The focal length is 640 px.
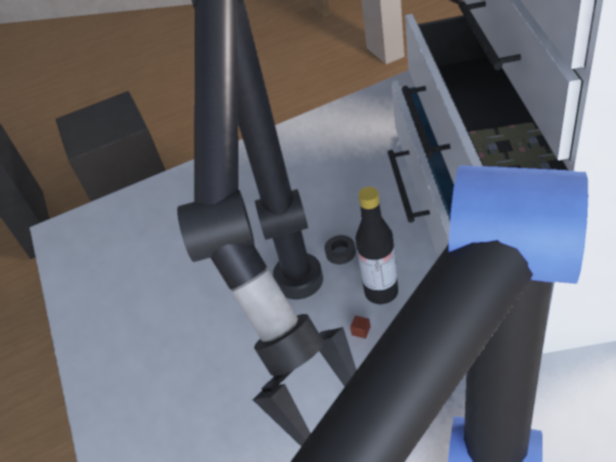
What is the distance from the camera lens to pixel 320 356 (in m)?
1.033

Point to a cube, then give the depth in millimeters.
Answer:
(360,326), 1030 millimeters

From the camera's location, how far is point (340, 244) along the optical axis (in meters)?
1.191

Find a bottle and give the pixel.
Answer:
[375, 250]

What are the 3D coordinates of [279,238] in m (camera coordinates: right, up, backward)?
(-0.046, -0.012, -1.035)

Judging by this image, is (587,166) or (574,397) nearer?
(587,166)

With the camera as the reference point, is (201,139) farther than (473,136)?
No

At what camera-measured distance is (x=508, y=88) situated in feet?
3.374

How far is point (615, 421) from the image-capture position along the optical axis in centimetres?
88.1

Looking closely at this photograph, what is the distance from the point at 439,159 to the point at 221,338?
0.490 m

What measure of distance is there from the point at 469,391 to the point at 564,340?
0.359 meters

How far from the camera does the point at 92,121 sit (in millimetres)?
2130

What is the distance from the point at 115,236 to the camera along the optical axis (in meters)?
1.320

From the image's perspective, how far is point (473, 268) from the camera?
19.68 inches

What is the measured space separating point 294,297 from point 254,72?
0.432m

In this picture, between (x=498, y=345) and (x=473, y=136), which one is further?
(x=473, y=136)

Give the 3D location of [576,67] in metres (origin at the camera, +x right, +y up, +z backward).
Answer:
(0.269, 0.164, -0.640)

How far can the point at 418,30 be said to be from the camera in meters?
1.002

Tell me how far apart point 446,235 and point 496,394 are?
27.4 cm
